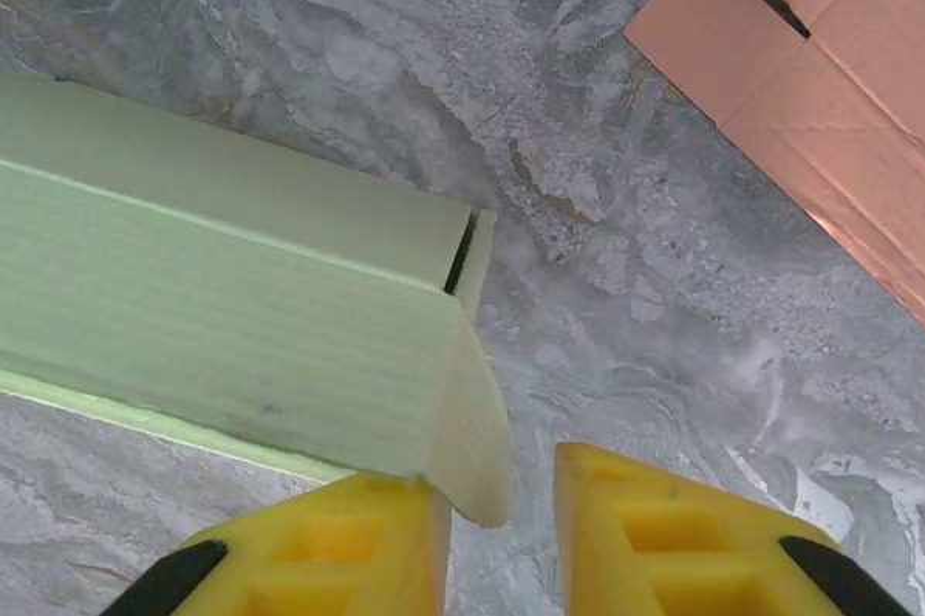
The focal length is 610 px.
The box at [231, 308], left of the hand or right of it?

left

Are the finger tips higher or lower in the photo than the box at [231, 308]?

lower

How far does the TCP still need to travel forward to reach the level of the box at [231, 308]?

9 millimeters

